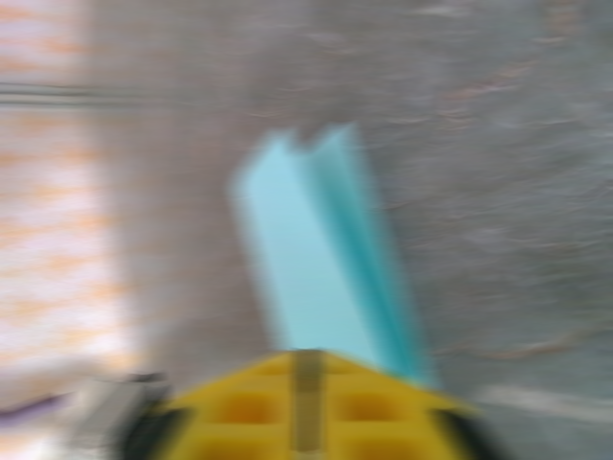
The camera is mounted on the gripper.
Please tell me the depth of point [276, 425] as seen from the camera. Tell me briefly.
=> 60 mm from the camera.
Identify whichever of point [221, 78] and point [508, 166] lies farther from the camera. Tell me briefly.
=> Point [221, 78], by depth.
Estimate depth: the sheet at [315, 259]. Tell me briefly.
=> It's roughly 169 mm from the lens.
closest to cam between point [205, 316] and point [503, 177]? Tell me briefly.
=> It's point [503, 177].
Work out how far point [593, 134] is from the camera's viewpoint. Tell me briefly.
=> About 81 mm.
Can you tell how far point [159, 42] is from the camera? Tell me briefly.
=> Roughly 298 mm.
